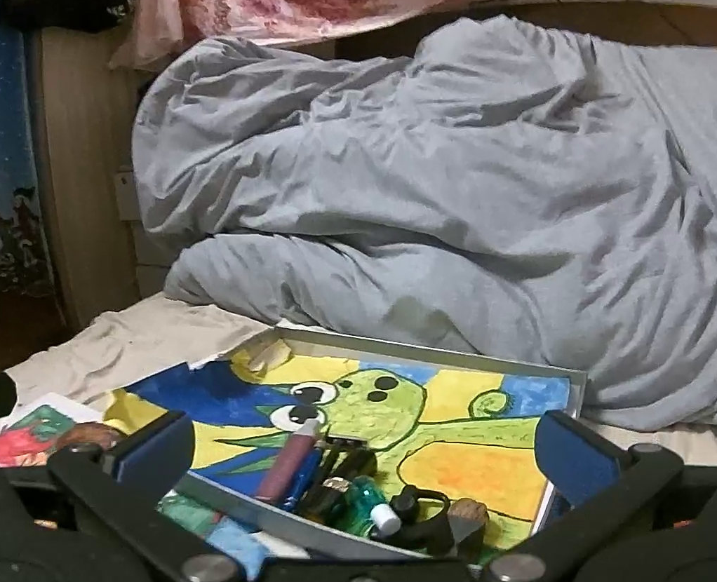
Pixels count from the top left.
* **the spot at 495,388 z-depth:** 0.47m
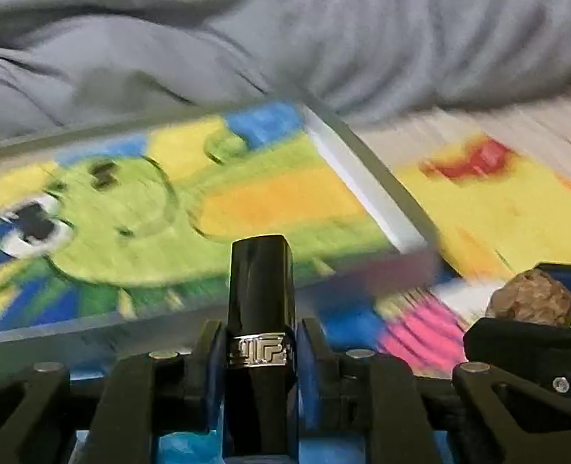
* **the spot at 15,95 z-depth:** 0.43m
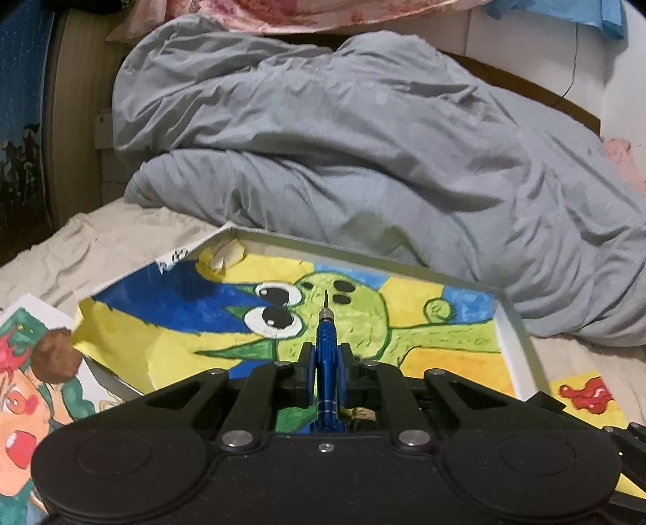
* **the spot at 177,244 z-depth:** 0.37m
